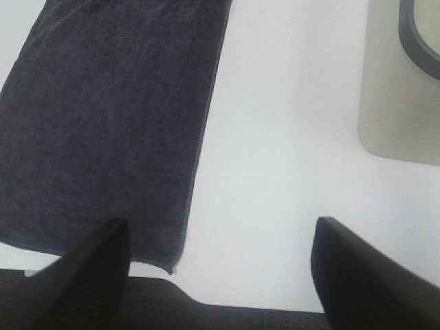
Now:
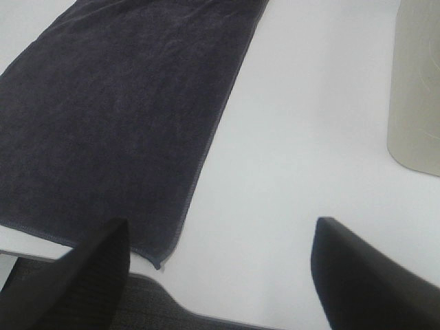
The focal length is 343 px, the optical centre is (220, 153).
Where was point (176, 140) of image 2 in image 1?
[168, 152]
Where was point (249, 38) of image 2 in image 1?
[223, 28]
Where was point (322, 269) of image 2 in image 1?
on the gripper
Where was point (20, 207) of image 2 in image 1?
[49, 233]
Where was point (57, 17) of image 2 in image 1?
[31, 28]
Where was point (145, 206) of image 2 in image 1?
[152, 220]
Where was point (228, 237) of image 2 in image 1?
[225, 239]
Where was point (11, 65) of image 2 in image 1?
[2, 91]
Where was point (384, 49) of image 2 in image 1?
[358, 23]
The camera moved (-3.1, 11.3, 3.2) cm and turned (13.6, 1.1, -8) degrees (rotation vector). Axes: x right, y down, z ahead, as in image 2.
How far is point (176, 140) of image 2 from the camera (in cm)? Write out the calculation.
Match in image 1: (168, 152)
Lens distortion: small
Corrected for the turn = (168, 152) rotated by (-13.6, -1.1, 8) degrees = (155, 227)
Parallax in y = 227 - 140 = 87 px
Pixels from centre = 227 - 153 = 74 px
Depth = (focal length × move down - pixels from centre × move ahead) / parallax = (343 × 11.3 - 74 × 3.2) / 87 = (3875.9 - 236.8) / 87 = 3639.1 / 87 = 41.8 cm
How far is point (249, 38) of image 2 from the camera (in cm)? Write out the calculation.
Match in image 1: (223, 28)
Lens distortion: small
Corrected for the turn = (223, 28) rotated by (-13.6, -1.1, 8) degrees = (227, 115)
Parallax in y = 115 - 38 = 77 px
Pixels from centre = 115 - 153 = -38 px
Depth = (focal length × move down - pixels from centre × move ahead) / parallax = (343 × 11.3 - (-38) × 3.2) / 77 = (3875.9 - (-121.6)) / 77 = 3997.5 / 77 = 51.9 cm
